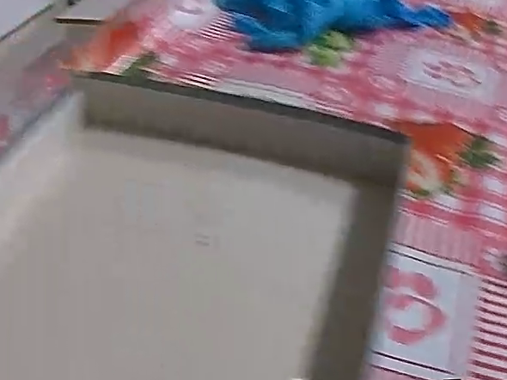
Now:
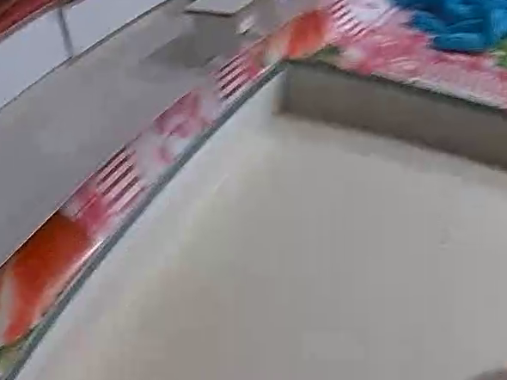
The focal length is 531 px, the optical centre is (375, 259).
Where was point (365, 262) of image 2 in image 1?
[139, 267]
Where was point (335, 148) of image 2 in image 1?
[128, 157]
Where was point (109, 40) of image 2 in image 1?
out of view
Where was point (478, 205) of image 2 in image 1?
[257, 204]
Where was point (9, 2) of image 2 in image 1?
out of view
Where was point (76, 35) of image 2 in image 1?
out of view
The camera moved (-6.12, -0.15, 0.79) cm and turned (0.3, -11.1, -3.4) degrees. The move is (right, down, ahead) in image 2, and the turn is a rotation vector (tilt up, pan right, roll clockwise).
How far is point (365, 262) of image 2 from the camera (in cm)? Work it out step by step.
In image 1: (139, 267)
Lens distortion: too large to triangulate
Depth ≈ 24.7 cm
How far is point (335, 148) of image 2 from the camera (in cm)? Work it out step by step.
In image 1: (128, 157)
Lens distortion: too large to triangulate
Depth ≈ 30.1 cm
